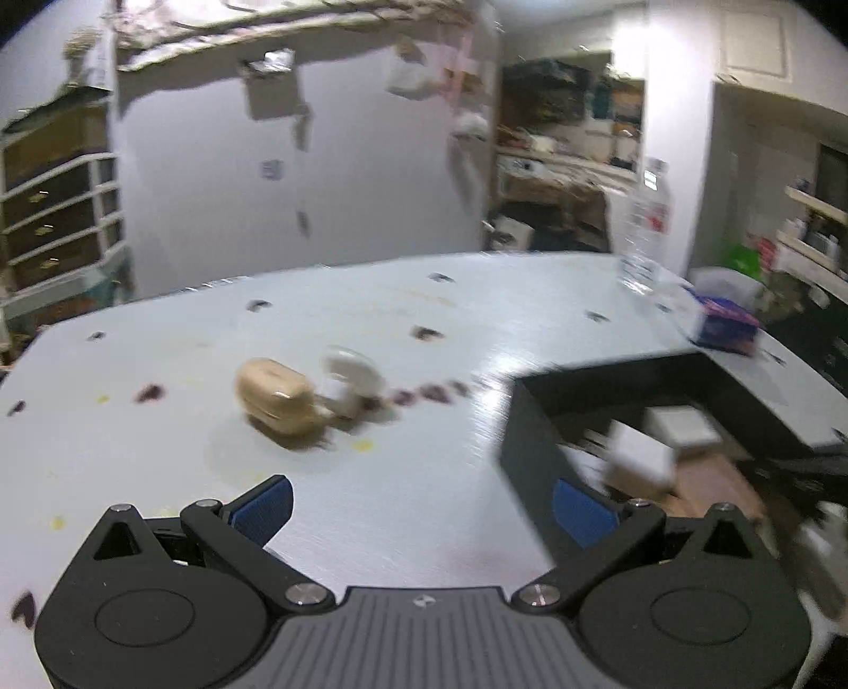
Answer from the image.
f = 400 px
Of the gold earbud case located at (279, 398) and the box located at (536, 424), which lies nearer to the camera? box
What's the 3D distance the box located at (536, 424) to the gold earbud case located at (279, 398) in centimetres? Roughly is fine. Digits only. 17
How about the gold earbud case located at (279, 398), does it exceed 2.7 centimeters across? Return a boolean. true
